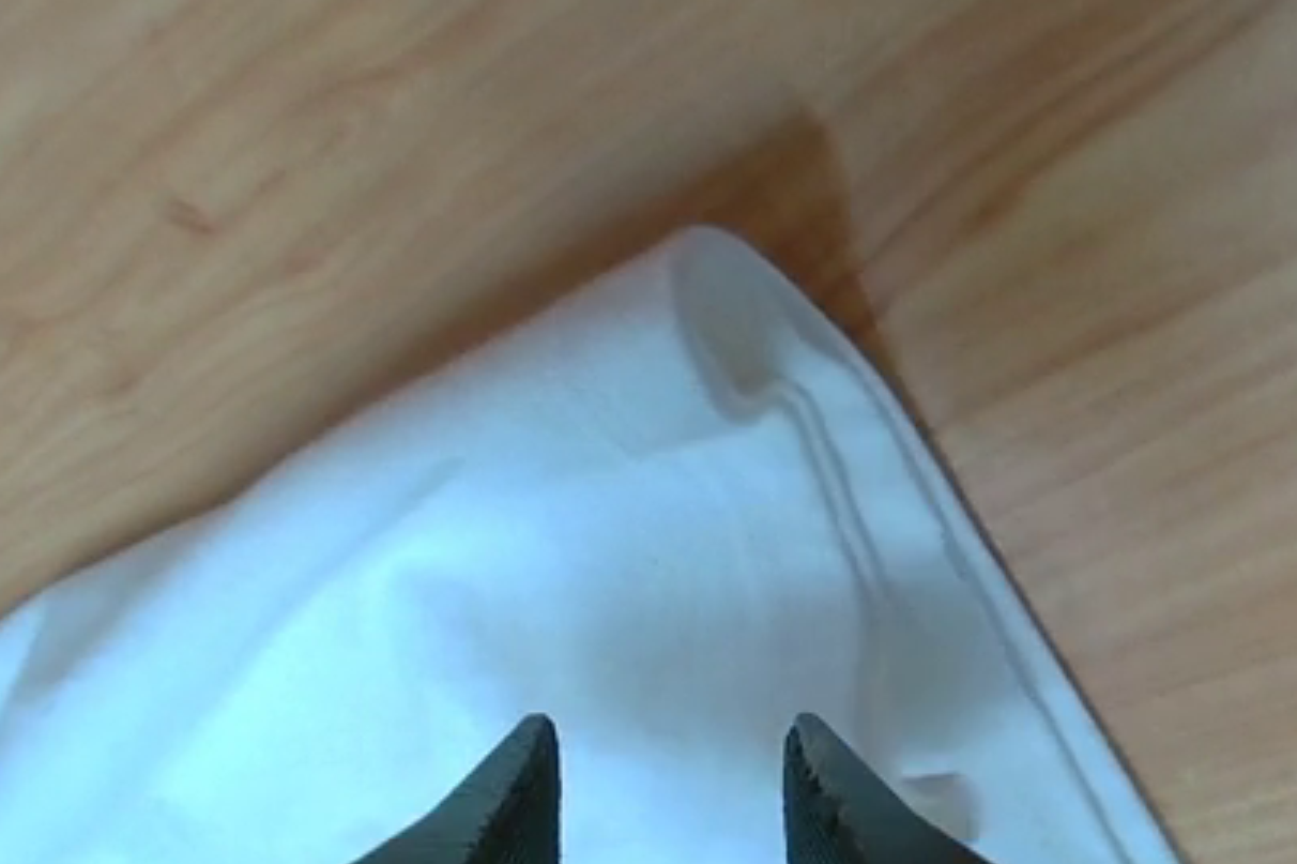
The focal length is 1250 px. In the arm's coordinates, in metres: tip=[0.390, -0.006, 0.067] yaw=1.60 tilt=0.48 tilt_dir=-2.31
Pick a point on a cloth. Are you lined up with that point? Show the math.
Cloth: pixel (656, 525)
Going straight down, the gripper lands at: (792, 547)
Error right in the picture ≈ -0.022 m
Error up in the picture ≈ 0.000 m
Picture right, in the arm's axes = (cos(yaw), sin(yaw)) = (cos(1.60), sin(1.60)) = (-0.029, 1.000)
Picture up, in the arm's axes = (-sin(yaw), cos(yaw)) = (-1.000, -0.029)
Move = error right × picture right + error up × picture up = -0.022 × (-0.029, 1.000) + 0.000 × (-1.000, -0.029) = (0.001, -0.022) m
Goal = tip + move = (0.390, -0.006) + (0.001, -0.022) = (0.391, -0.028) m
Length of the move = √(0.001² + (-0.022)²) = 0.022 m
Lined up (within 0.02 m)? 0.022 ≥ 0.02, so no
